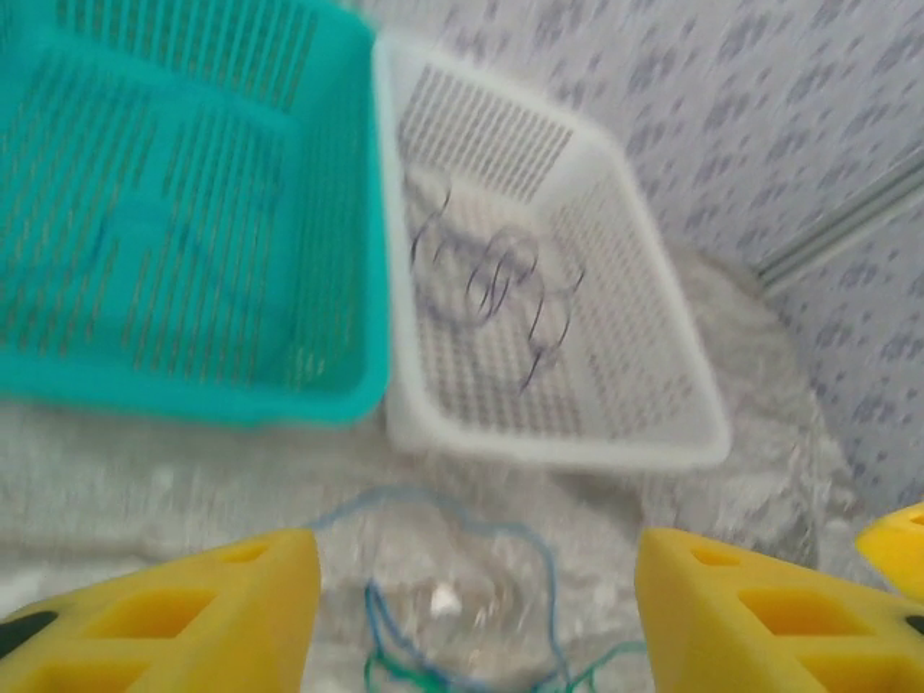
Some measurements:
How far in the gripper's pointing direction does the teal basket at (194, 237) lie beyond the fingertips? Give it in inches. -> ~12 in
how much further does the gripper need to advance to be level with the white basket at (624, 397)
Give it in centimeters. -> ~34 cm
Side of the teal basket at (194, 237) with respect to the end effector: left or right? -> Left
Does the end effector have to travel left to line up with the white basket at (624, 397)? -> No
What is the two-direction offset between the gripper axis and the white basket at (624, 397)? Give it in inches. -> Right 5 in, then down 7 in
